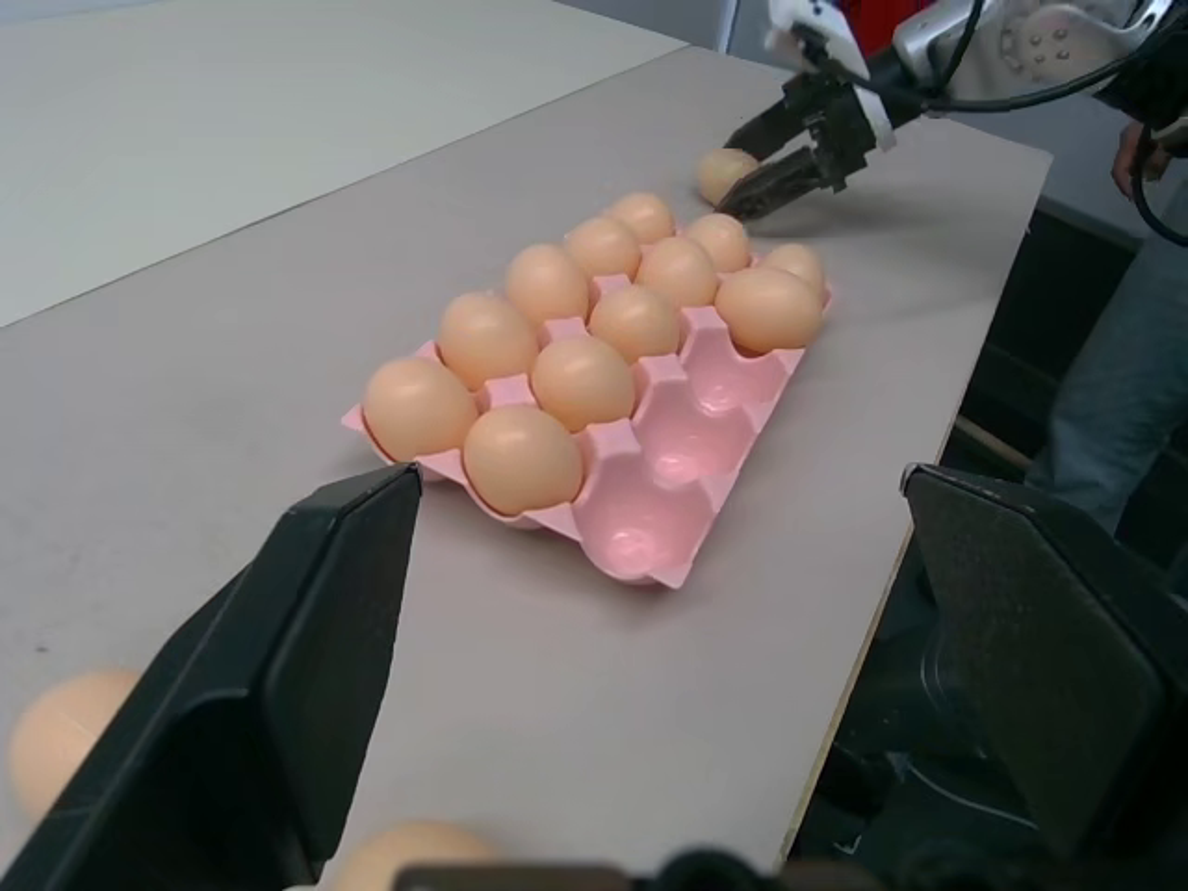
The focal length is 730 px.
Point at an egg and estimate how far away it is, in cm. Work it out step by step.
Location: (522, 459)
Edges: (467, 471), (575, 444)
Apparent span = sqrt((575 - 467)**2 + (471 - 444)**2) = 111 px
Real span ~ 3.8 cm
Distance = focal length * real span / apparent span = 730 * 3.8 / 111 = 25.0 cm
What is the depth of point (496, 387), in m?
0.277
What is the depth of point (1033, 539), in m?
0.074
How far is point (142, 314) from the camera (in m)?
0.324
